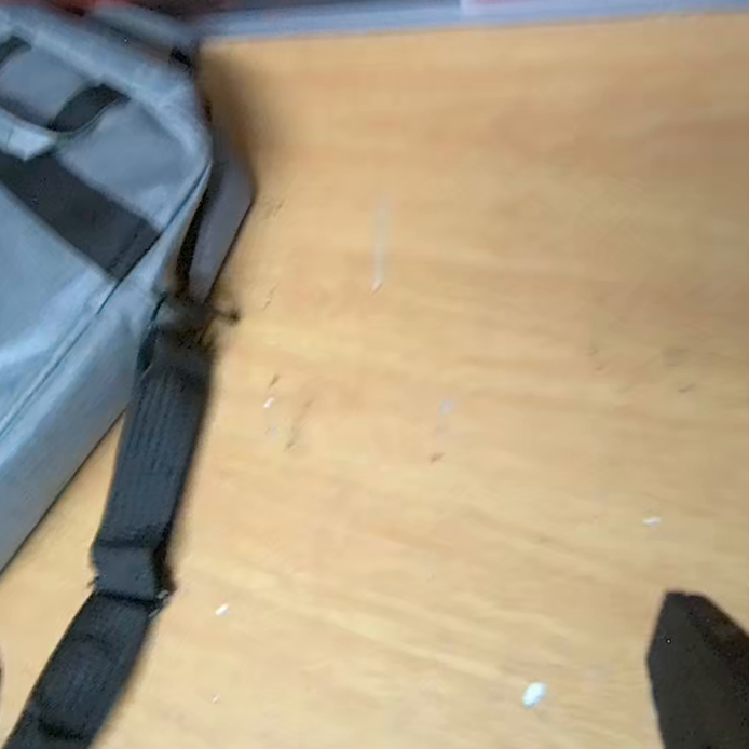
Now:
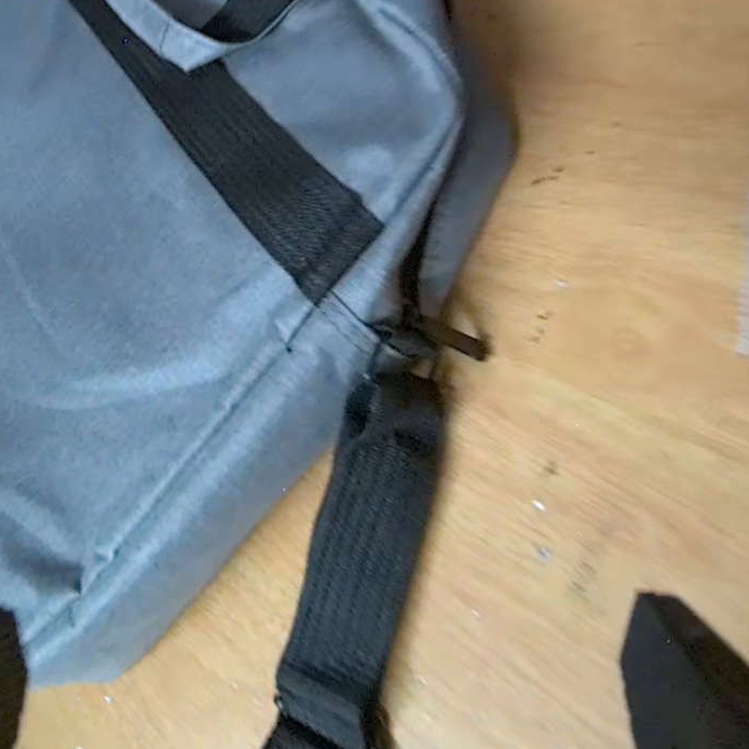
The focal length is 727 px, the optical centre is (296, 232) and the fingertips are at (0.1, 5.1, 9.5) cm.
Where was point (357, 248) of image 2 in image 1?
[146, 246]
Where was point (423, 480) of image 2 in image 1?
[195, 405]
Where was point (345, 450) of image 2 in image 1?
[139, 381]
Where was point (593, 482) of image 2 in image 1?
[299, 380]
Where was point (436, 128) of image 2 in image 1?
[195, 172]
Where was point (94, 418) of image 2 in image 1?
out of view
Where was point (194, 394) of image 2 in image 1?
[30, 362]
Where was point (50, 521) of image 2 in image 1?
out of view
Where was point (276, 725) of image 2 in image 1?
[89, 598]
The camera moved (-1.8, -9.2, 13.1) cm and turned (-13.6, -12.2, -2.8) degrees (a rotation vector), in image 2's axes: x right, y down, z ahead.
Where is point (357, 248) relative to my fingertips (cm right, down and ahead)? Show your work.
In image 1: (146, 246)
Lens distortion: small
Corrected for the turn = (146, 246) rotated by (13.6, 12.2, 2.8) degrees = (306, 68)
Shift in y = 68 - 248 = -180 px
Pixels from centre = 68 - 232 = -164 px
Depth = (focal length * move down - pixels from centre * move ahead) / shift = (727 * (-9.2) - (-164) * 13.1) / (-180) = (-6688.4 - (-2148.4)) / (-180) = -4540 / (-180) = 25.2 cm
Right of the camera = (x - centre x) * depth / focal length = (357 - 296) * 25.2 / 727 = 2.1 cm
Down from the camera = (y - centre y) * depth / focal length = (248 - 232) * 25.2 / 727 = 0.6 cm
Offset = (right, down, depth) - fingertips = (2.1, 0.6, 25.2) - (0.1, 5.1, 9.5) = (2.0, -4.5, 15.7) cm
Between the fingers? no
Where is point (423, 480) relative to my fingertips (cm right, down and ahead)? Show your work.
In image 1: (195, 405)
Lens distortion: small
Corrected for the turn = (195, 405) rotated by (13.6, 12.2, 2.8) degrees = (348, 227)
Shift in y = 227 - 480 = -253 px
Pixels from centre = 227 - 232 = -5 px
Depth = (focal length * move down - pixels from centre * move ahead) / shift = (727 * (-9.2) - (-5) * 13.1) / (-253) = (-6688.4 - (-65.5)) / (-253) = -6622.9 / (-253) = 26.2 cm
Right of the camera: about 4.6 cm
Down from the camera: about 8.4 cm
Offset = (right, down, depth) - fingertips = (4.6, 8.4, 26.2) - (0.1, 5.1, 9.5) = (4.5, 3.3, 16.7) cm
Between the fingers? no
